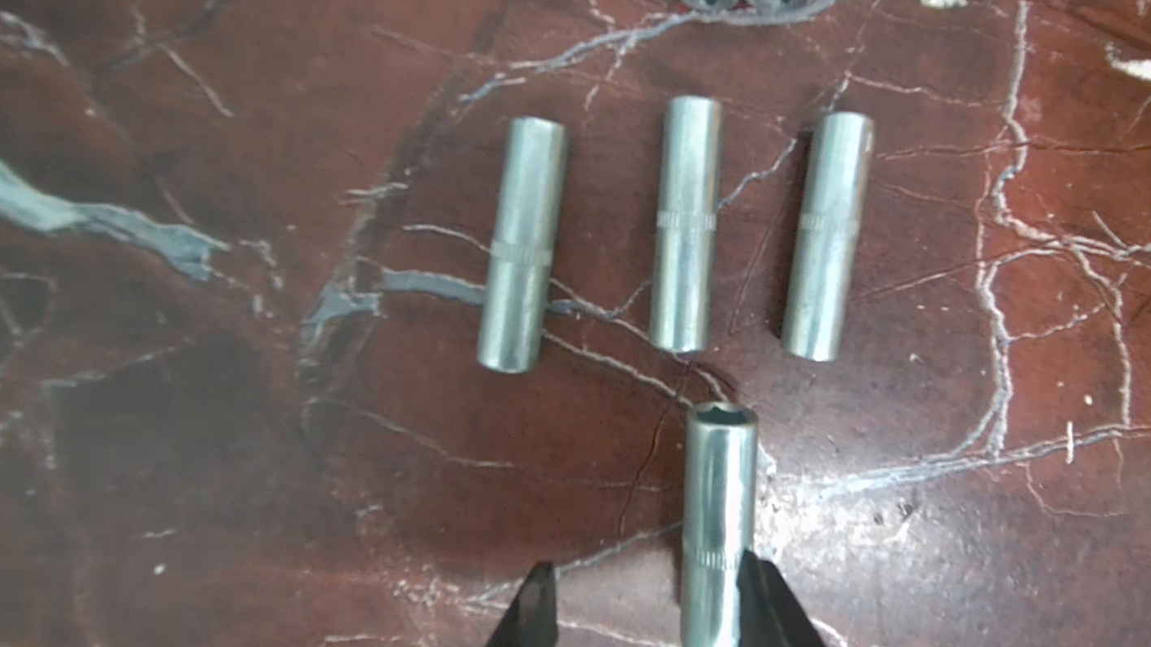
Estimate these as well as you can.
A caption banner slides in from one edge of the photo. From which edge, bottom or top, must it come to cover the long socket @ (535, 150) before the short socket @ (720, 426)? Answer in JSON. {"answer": "top"}
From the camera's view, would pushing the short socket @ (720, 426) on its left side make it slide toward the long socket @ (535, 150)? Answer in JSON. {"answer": "no"}
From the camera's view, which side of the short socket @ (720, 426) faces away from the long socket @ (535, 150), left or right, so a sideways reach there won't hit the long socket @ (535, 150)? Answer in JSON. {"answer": "right"}
